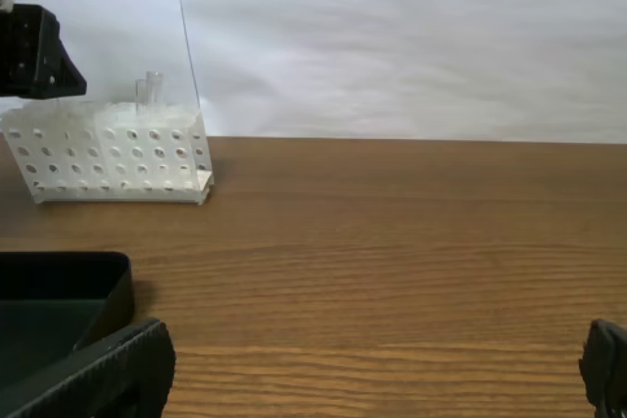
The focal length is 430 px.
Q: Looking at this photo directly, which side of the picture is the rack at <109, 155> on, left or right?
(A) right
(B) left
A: B
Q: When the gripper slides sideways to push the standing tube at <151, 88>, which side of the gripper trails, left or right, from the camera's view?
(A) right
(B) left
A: A
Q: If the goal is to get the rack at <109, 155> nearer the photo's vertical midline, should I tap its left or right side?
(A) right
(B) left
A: B
